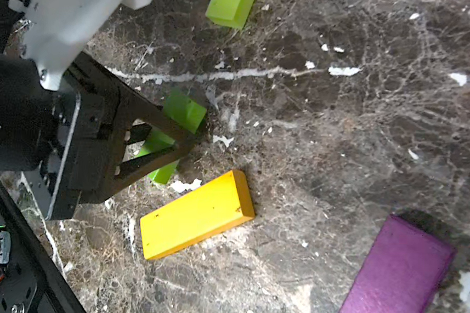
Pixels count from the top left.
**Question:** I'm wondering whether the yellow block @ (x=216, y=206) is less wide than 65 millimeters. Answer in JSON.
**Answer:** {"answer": true}

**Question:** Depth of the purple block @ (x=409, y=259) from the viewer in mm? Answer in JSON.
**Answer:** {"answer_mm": 164}

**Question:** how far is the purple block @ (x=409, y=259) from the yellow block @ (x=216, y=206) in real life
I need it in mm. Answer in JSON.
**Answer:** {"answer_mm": 112}

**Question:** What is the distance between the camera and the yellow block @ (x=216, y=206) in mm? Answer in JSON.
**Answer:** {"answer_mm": 238}

